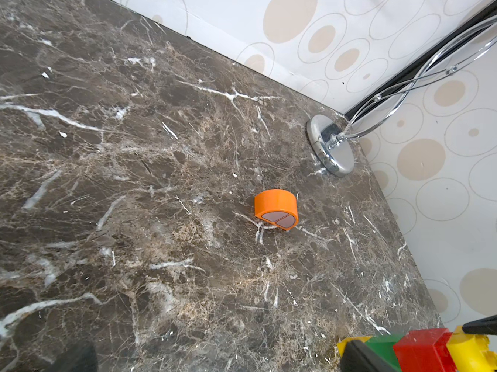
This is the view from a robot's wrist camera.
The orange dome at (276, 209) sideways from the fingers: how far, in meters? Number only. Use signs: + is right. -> 0.078
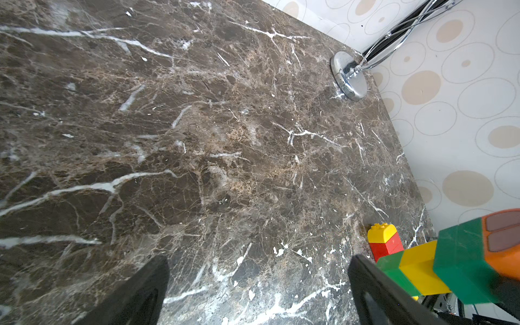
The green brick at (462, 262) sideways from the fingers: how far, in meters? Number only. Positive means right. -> 0.171
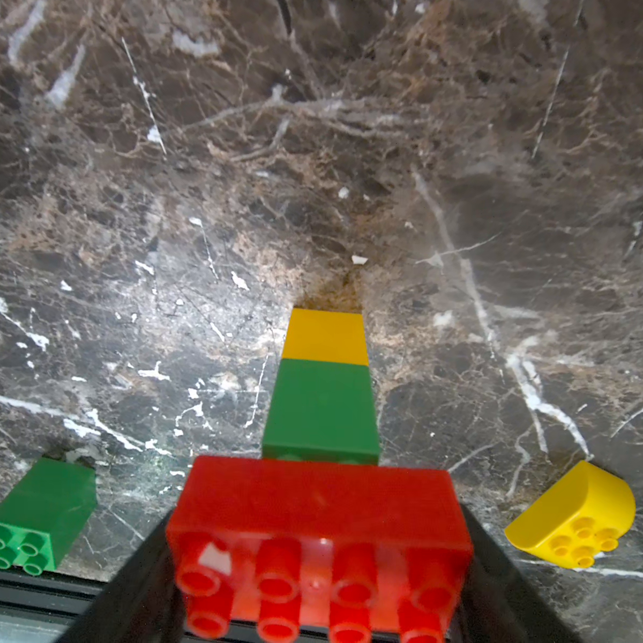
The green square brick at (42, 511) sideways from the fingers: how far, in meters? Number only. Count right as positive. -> -0.144
